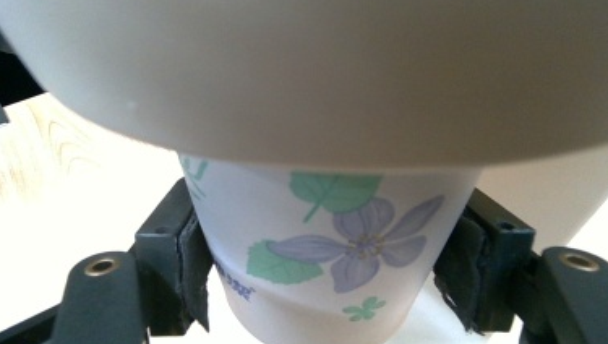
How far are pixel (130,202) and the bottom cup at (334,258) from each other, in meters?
0.235 meters

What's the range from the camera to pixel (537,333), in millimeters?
67 millimeters

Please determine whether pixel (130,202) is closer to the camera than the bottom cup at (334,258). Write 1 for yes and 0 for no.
0

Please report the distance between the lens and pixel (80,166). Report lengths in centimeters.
28.3 centimeters

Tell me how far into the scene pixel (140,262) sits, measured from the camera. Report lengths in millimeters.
68 millimeters

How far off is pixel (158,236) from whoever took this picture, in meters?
0.067 meters

